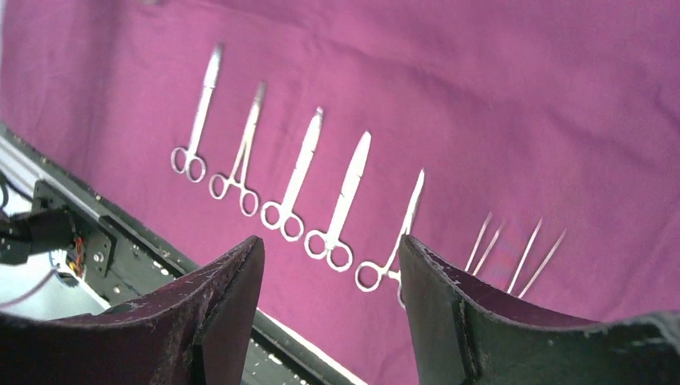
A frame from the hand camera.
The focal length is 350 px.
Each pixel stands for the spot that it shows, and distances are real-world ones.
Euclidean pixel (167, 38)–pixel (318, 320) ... 36.0 centimeters
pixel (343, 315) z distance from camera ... 34.2 centimeters
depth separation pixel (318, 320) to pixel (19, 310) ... 25.2 centimeters
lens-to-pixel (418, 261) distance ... 11.5 centimeters
